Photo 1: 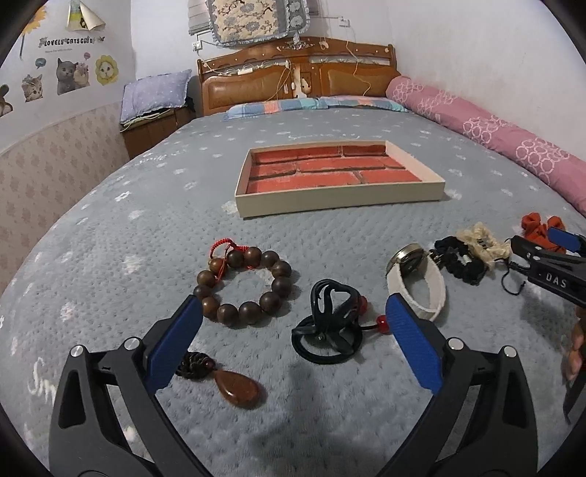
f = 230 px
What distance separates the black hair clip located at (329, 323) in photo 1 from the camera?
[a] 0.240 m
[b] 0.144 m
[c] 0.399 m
b
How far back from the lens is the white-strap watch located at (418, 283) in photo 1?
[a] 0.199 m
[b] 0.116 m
a
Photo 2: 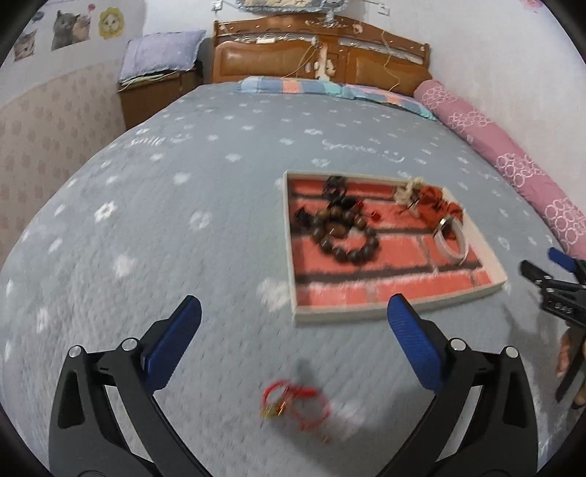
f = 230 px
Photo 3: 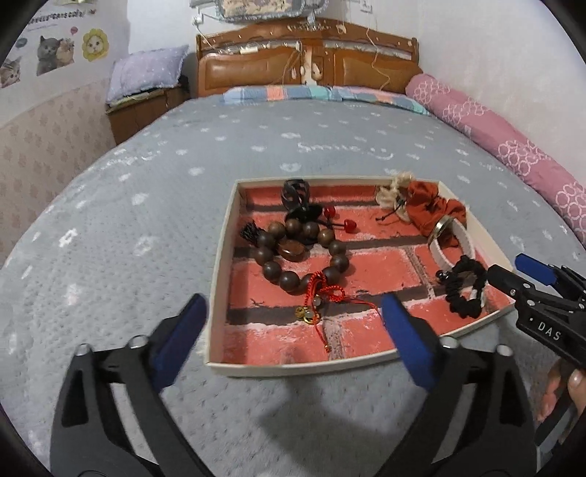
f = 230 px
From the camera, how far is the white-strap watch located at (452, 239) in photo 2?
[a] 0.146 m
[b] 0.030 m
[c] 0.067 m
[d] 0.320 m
d
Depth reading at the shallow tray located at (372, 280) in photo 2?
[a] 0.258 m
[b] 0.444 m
a
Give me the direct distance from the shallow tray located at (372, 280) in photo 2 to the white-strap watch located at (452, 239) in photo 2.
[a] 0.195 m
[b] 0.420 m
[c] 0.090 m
a
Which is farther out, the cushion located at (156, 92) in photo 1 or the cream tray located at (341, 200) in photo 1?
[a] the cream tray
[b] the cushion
b
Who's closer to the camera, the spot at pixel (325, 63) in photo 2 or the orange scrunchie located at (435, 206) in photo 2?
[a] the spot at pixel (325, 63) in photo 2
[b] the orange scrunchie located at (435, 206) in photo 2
b
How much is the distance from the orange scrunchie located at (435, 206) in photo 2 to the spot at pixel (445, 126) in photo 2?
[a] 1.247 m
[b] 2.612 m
a
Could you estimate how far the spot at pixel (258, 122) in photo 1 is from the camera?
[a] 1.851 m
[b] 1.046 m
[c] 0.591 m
b
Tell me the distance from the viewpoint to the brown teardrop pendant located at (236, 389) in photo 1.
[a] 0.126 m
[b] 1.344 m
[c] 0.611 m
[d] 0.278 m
a
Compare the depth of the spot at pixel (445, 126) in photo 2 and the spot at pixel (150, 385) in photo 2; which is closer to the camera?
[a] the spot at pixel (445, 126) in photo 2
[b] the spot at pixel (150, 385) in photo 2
b
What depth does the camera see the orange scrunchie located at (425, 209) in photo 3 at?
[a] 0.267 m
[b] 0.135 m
a
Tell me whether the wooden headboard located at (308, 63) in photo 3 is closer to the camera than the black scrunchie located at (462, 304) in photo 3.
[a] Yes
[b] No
b
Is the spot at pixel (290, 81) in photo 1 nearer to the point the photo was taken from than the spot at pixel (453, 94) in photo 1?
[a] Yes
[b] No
b
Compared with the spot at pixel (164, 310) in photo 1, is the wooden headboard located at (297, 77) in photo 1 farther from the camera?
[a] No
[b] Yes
b
